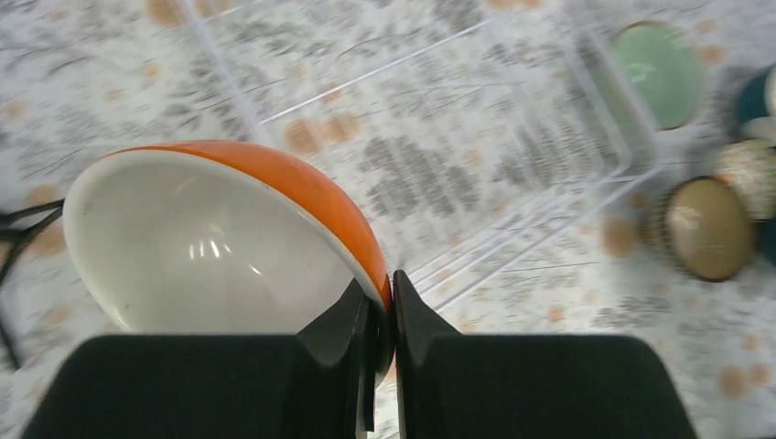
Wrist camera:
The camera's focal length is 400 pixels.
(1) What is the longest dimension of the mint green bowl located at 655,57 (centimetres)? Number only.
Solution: 11.6
